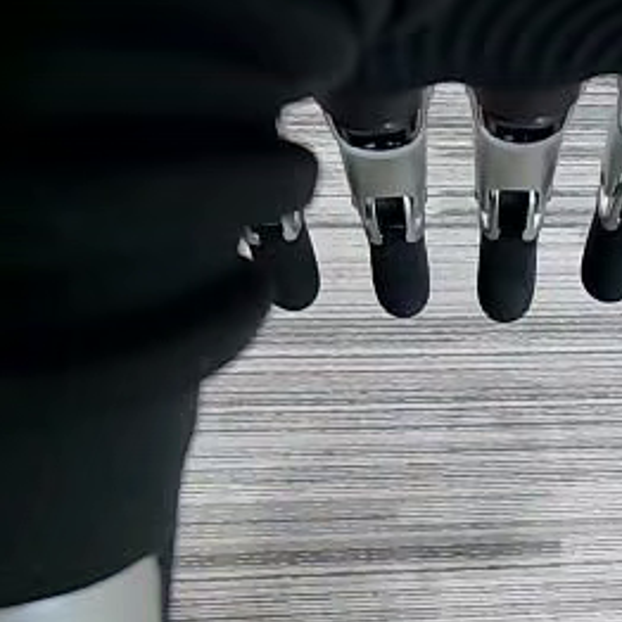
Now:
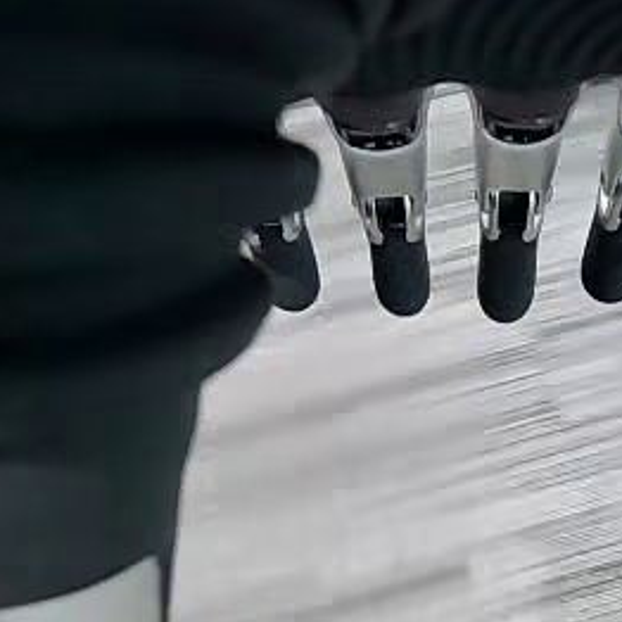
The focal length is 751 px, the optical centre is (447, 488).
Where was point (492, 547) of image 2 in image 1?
[582, 529]
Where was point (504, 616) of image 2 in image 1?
[581, 607]
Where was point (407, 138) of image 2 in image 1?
on the gripper
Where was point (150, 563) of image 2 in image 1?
on the gripper
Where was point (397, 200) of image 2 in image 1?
on the gripper
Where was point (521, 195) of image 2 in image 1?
on the gripper
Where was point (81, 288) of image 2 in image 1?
on the gripper
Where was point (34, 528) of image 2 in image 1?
on the gripper
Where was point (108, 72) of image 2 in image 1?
on the gripper
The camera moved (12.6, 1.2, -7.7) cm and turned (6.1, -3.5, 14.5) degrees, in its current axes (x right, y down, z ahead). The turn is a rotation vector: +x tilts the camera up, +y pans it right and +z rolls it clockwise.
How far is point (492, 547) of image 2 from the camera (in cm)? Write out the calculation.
Match in image 1: (582, 529)
Lens distortion: small
Corrected for the turn = (582, 529) rotated by (-6.1, 3.5, -14.5) degrees = (647, 568)
Shift in x = 647 - 492 = 155 px
Pixels from centre = 647 - 447 = 200 px
Depth = (focal length · move right - pixels from centre · move ahead) / shift = (751 · 12.6 - 200 · (-7.7)) / 155 = (9462.6 - (-1540)) / 155 = 11002.6 / 155 = 71.0 cm
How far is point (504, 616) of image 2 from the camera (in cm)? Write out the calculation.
Match in image 1: (581, 607)
Lens distortion: small
Corrected for the turn = (581, 607) rotated by (-6.1, 3.5, -14.5) degrees = (669, 647)
Shift in x = 669 - 504 = 165 px
Pixels from centre = 669 - 447 = 222 px
Depth = (focal length · move right - pixels from centre · move ahead) / shift = (751 · 12.6 - 222 · (-7.7)) / 165 = (9462.6 - (-1709.4)) / 165 = 11172 / 165 = 67.7 cm
